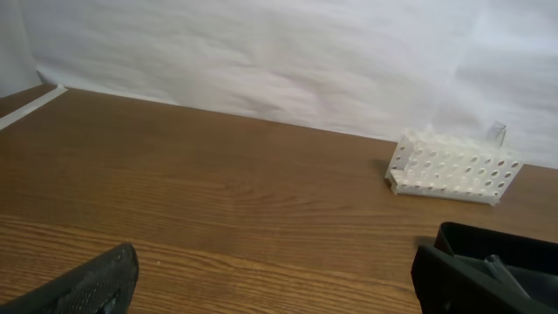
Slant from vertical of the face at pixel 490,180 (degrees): 1°
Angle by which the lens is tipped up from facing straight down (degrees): 60°
